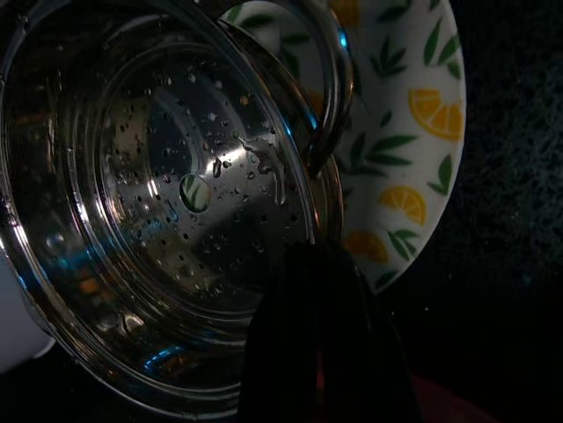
What's the distance to pixel (549, 235) from the camera position? -> around 4.9 inches
What's the distance to pixel (461, 165) from the camera position? -> around 5.2 inches
What's the distance to pixel (28, 240) from the camera position? -> around 7.2 inches
What's the distance to pixel (186, 14) from the camera position? -> around 3.6 inches
What's the distance to pixel (60, 143) from the camera position? -> around 7.0 inches
